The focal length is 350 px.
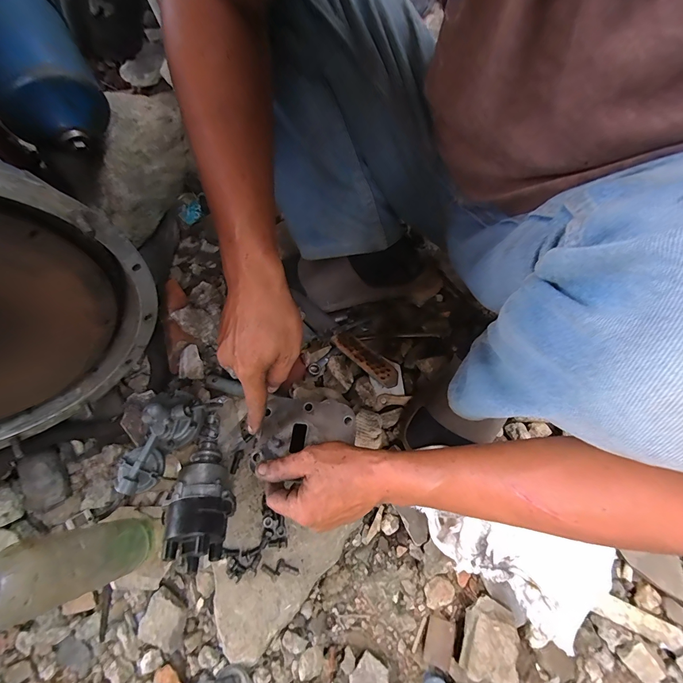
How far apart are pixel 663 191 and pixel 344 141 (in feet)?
1.117

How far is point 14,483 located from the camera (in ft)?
1.560

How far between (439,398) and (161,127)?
54.4cm

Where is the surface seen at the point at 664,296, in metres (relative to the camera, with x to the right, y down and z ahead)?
(0.118, -0.017, 0.127)

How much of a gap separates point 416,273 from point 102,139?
484 mm

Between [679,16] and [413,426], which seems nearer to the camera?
[679,16]

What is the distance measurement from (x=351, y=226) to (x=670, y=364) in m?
0.403

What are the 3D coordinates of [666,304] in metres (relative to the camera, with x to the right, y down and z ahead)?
(0.118, -0.013, 0.126)

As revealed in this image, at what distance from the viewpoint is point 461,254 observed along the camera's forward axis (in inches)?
15.63

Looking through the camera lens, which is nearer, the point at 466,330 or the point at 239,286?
the point at 239,286

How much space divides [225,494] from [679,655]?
59.0 cm

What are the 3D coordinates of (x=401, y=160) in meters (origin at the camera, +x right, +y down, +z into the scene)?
(0.071, -0.213, 0.408)

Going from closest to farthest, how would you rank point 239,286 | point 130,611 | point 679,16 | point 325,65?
point 679,16, point 239,286, point 325,65, point 130,611

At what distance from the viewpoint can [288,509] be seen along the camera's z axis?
13.10 inches

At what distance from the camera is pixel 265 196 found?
30.4 centimetres

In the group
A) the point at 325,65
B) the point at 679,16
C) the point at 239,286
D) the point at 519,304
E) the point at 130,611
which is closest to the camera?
the point at 679,16

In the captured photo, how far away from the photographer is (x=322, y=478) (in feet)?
1.069

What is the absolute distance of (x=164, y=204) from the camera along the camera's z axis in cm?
50.9

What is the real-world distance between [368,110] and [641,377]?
14.53 inches

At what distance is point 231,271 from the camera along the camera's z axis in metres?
0.311

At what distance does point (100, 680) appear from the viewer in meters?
0.425

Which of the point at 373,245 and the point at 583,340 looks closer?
the point at 583,340

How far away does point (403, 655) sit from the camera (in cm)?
43.8
